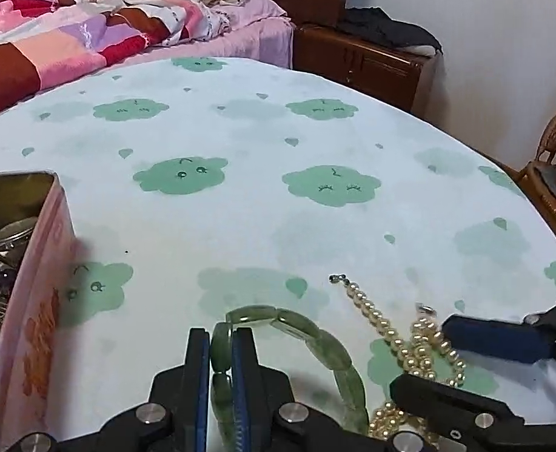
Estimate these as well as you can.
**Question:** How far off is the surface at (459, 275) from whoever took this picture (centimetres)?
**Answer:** around 21.0 cm

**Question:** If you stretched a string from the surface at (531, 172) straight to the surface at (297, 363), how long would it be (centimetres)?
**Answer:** around 91.4 cm

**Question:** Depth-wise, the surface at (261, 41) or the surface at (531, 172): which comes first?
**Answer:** the surface at (531, 172)

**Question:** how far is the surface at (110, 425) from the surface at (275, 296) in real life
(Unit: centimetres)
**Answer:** around 12.5 cm

